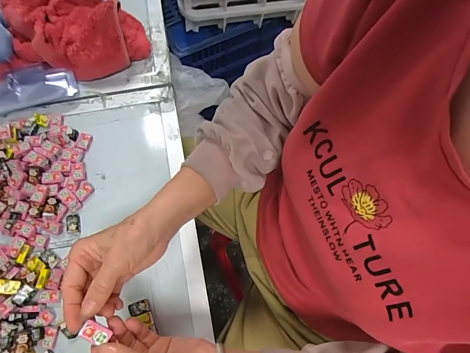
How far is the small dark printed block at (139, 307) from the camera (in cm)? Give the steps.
Opposite edges: (129, 312), (150, 304)
Actual span: about 3.0 cm
Span in pixels = sqrt((150 - 129)^2 + (312 - 304)^2) = 22 px
Focal length: about 300 px
Depth = focal length * actual span / span in pixels = 300 * 3.0 / 22 = 40.9 cm
